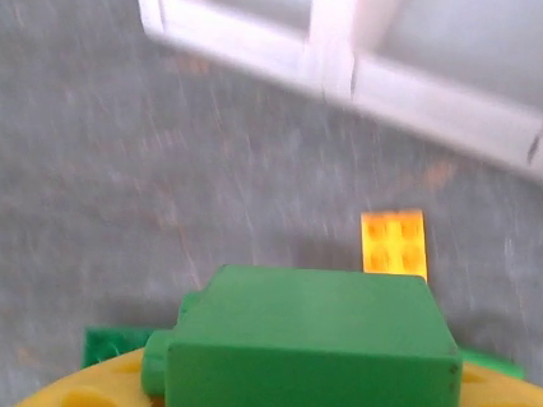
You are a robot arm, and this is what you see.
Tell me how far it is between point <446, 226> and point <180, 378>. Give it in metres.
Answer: Estimated: 0.215 m.
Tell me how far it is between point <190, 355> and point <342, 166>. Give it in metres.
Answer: Estimated: 0.222 m.
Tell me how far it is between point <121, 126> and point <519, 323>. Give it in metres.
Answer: Estimated: 0.259 m.
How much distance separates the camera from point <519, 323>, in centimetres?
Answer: That's 23.6 cm.
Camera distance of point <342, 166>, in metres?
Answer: It's roughly 0.277 m from the lens.
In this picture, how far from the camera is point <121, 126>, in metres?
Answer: Maybe 0.327 m.
